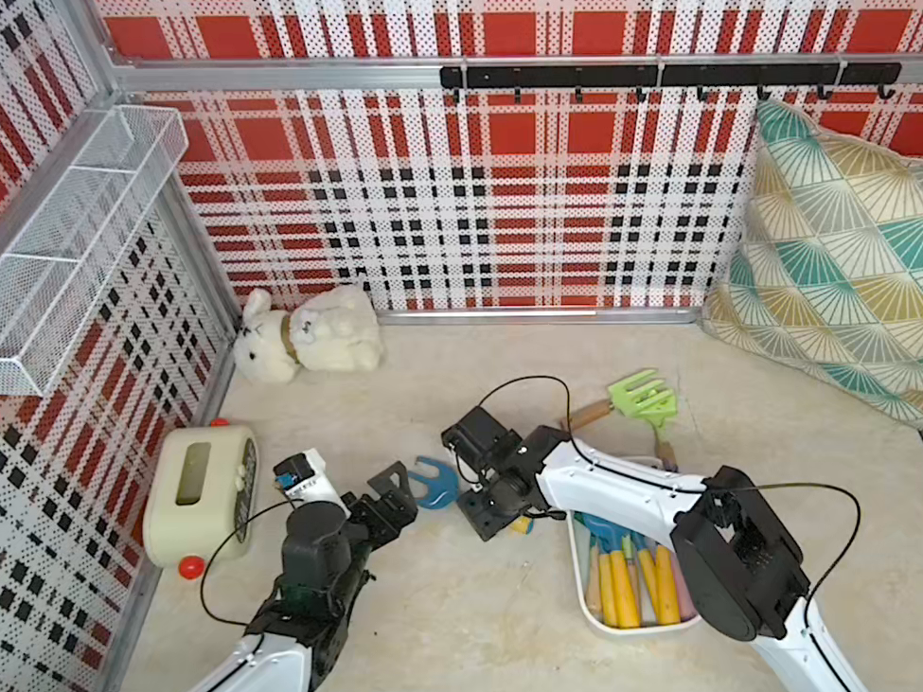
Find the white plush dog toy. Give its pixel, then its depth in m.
(339, 328), 1.067 m
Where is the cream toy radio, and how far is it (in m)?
(200, 505), 0.892 m
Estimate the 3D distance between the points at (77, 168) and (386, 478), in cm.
51.2
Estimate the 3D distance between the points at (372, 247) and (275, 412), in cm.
31.9
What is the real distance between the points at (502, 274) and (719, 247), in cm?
38.3
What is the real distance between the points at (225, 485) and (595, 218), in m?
0.691
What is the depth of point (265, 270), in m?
1.217
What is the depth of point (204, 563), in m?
0.907
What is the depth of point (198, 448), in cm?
93.8
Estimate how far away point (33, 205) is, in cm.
75.7
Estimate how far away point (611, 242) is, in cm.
119.6
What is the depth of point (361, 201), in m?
1.109
